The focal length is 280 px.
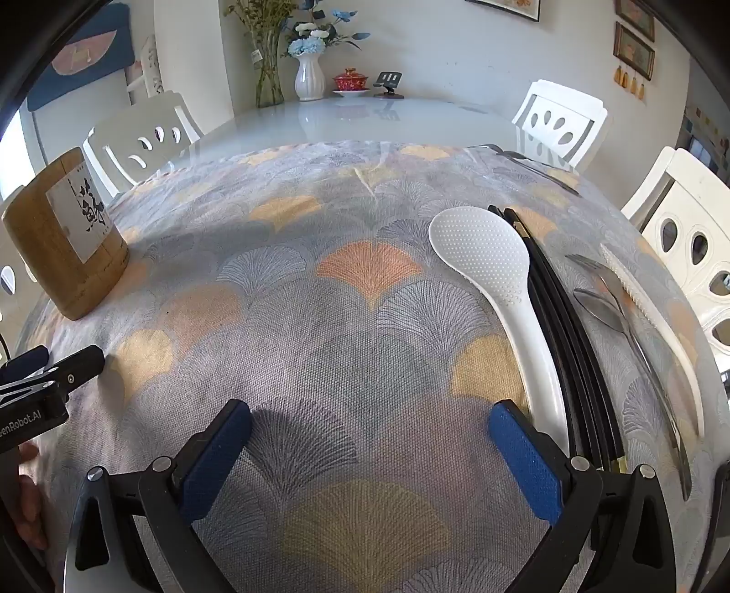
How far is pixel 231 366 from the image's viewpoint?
0.122 meters

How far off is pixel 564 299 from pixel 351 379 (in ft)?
0.450

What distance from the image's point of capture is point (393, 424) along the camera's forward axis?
10.7 centimetres

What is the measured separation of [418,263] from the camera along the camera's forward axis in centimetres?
16.3

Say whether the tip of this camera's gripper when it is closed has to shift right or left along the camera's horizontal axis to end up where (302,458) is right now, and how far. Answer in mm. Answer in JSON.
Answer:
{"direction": "left", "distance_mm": 26}

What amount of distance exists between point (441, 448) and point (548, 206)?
25.3cm

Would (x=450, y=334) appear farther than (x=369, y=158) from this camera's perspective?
No

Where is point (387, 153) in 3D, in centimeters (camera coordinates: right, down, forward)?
(2.3, -18.9, 27.2)

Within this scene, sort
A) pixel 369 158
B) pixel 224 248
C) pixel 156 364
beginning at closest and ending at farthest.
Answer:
pixel 156 364, pixel 224 248, pixel 369 158

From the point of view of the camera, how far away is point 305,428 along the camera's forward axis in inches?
4.14

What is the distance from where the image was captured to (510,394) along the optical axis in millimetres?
112

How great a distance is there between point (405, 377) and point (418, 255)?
3.23 inches

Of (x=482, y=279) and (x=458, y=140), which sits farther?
(x=458, y=140)

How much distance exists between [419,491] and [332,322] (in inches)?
3.42

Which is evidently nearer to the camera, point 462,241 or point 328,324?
point 328,324

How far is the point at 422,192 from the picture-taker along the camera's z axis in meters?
0.217

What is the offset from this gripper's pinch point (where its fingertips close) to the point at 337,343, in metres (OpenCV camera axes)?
(-0.014, -0.027, 0.001)

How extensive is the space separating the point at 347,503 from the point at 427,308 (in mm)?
100

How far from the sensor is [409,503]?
87mm

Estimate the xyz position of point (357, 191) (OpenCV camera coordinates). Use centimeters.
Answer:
(-0.8, -11.0, 21.7)

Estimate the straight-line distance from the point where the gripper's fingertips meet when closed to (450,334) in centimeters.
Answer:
5.0

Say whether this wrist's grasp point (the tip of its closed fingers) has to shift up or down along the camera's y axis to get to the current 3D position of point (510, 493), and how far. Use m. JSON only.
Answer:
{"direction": "down", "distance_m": 0.032}

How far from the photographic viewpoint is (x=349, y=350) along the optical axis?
128 millimetres

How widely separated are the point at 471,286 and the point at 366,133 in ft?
1.094

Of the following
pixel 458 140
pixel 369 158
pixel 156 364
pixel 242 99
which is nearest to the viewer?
pixel 156 364

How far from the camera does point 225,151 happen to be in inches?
13.68

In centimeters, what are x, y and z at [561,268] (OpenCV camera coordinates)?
(14.0, -3.9, 16.3)
